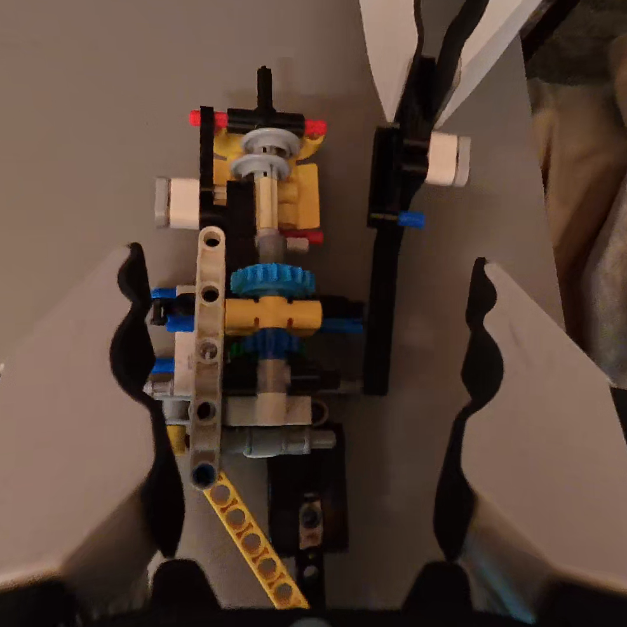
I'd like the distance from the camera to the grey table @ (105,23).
Depth: 19.4 cm.

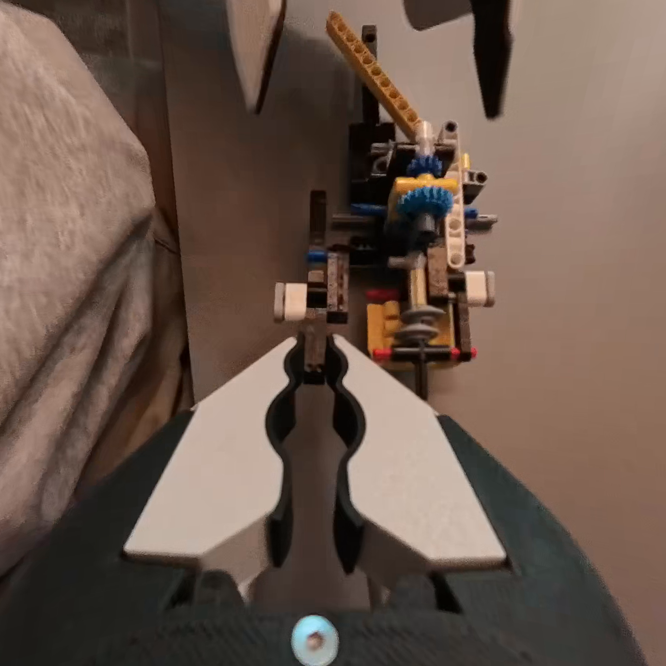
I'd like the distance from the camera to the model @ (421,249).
Depth: 17.1 cm.

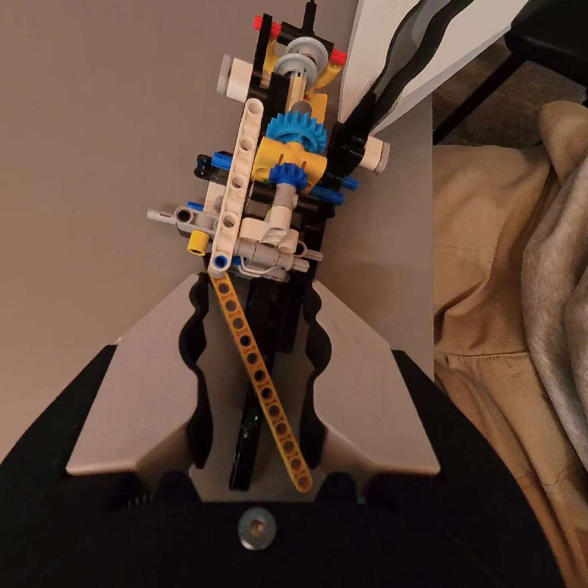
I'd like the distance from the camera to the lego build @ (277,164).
Depth: 11.5 cm.

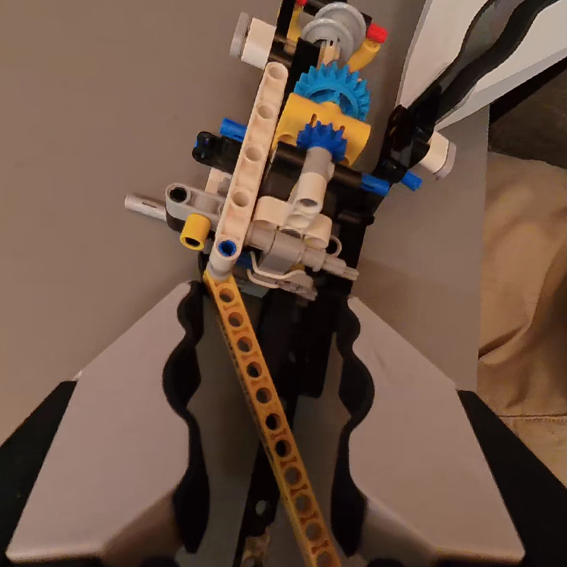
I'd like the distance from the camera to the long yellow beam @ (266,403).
Depth: 13.2 cm.

